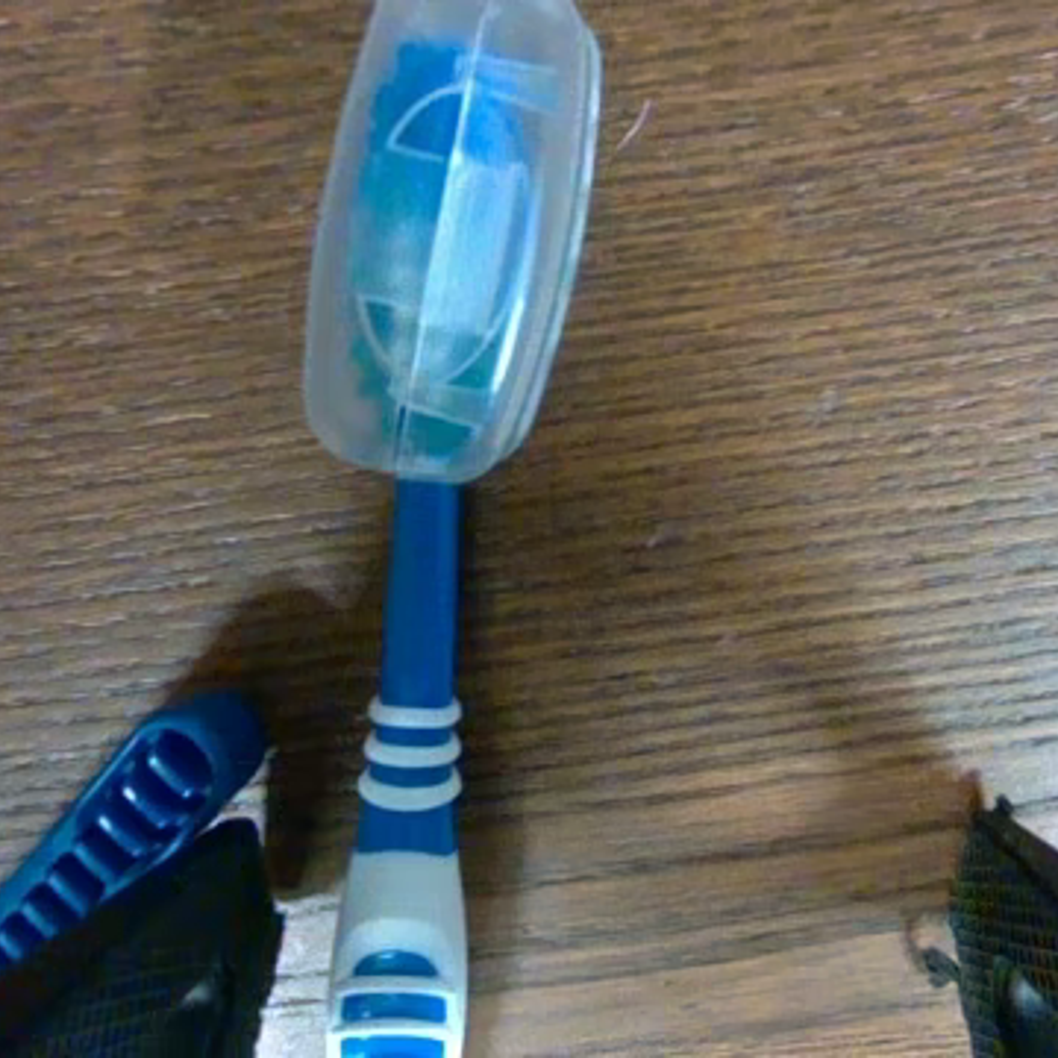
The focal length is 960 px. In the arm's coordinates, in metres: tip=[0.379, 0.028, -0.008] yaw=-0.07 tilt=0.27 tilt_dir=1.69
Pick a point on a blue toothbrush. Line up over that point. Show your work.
Blue toothbrush: at (415, 677)
Going straight down, the gripper lands at: (610, 850)
Gap right in the picture ≈ -0.017 m
Gap up in the picture ≈ 0.021 m
Picture right, in the arm's axes = (cos(yaw), sin(yaw)) = (cos(-0.07), sin(-0.07)) = (0.998, -0.070)
Picture up, in the arm's axes = (-sin(yaw), cos(yaw)) = (0.070, 0.998)
Move = gap right × picture right + gap up × picture up = -0.017 × (0.998, -0.070) + 0.021 × (0.070, 0.998) = (-0.015, 0.022) m
Target = tip + move = (0.379, 0.028) + (-0.015, 0.022) = (0.364, 0.050) m
Distance to move = √((-0.015)² + 0.022²) = 0.027 m
Lined up before moving (within 0.02 m)? 0.027 ≥ 0.02, so no
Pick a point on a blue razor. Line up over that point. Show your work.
Blue razor: at (74, 865)
Going straight down, the gripper lands at: (610, 850)
Gap right in the picture ≈ -0.055 m
Gap up in the picture ≈ -0.002 m
Picture right, in the arm's axes = (cos(yaw), sin(yaw)) = (cos(-0.07), sin(-0.07)) = (0.998, -0.070)
Picture up, in the arm's axes = (-sin(yaw), cos(yaw)) = (0.070, 0.998)
Move = gap right × picture right + gap up × picture up = -0.055 × (0.998, -0.070) + (-0.002) × (0.070, 0.998) = (-0.055, 0.002) m
Target = tip + move = (0.379, 0.028) + (-0.055, 0.002) = (0.324, 0.030) m
Distance to move = √((-0.055)² + 0.002²) = 0.055 m
Lined up before moving (within 0.02 m)? 0.055 ≥ 0.02, so no
